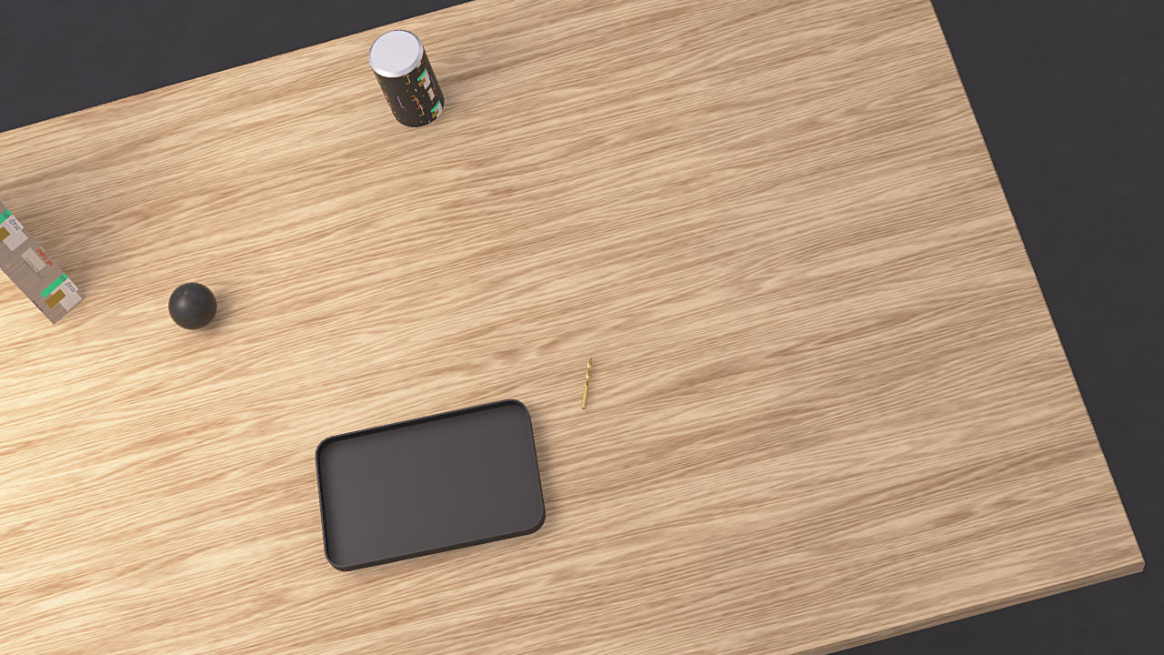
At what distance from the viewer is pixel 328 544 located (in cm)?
207.7

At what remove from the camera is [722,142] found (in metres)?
2.223

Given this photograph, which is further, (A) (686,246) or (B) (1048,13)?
(B) (1048,13)

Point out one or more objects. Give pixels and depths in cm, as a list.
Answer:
- ball [192, 306]: 217.8 cm
- can [406, 78]: 220.0 cm

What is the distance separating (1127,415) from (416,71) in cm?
117.3

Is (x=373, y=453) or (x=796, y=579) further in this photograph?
(x=373, y=453)

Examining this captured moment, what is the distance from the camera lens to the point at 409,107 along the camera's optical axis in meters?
2.253

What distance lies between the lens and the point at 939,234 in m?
2.127

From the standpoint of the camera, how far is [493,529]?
205.4cm

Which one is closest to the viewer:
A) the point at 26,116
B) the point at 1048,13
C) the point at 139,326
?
the point at 139,326

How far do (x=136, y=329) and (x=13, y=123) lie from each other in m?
1.136

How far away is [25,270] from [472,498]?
0.584m

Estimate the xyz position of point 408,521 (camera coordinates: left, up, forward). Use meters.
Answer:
(0.192, -0.215, 2.074)

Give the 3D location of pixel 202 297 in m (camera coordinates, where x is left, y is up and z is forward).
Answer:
(0.443, 0.034, 2.184)

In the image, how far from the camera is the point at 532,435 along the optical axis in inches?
82.17

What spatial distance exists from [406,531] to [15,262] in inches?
21.48

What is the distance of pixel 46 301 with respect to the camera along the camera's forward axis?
87.37 inches

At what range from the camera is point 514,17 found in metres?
2.346
